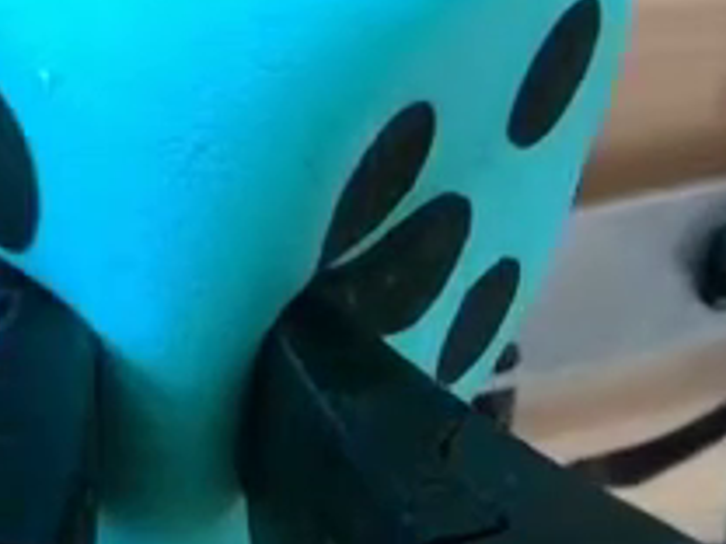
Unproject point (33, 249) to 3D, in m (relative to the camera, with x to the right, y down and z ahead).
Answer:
(-0.027, -0.002, 0.092)

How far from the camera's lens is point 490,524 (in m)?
0.067

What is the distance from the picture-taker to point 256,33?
0.084 m

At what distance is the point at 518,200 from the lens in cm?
13.3

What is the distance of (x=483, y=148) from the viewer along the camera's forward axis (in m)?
0.118

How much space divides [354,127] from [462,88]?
1.8 centimetres

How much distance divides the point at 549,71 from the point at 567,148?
1.7 cm

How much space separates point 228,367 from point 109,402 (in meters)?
0.010

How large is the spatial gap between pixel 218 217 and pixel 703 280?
279 mm

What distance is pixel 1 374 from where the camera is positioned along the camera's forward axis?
0.080 metres

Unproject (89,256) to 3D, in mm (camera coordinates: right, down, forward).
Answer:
(-21, -1, 89)

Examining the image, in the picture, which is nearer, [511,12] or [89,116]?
[89,116]

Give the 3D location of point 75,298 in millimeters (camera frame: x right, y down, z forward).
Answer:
(-23, 2, 92)

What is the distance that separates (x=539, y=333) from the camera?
0.324m

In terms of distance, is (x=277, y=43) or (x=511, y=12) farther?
(x=511, y=12)

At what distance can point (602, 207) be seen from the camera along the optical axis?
31.5 cm

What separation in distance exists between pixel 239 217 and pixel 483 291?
0.056 metres

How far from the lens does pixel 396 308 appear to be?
0.388ft

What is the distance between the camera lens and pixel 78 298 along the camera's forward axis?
0.300 ft

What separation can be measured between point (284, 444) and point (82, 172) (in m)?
0.025
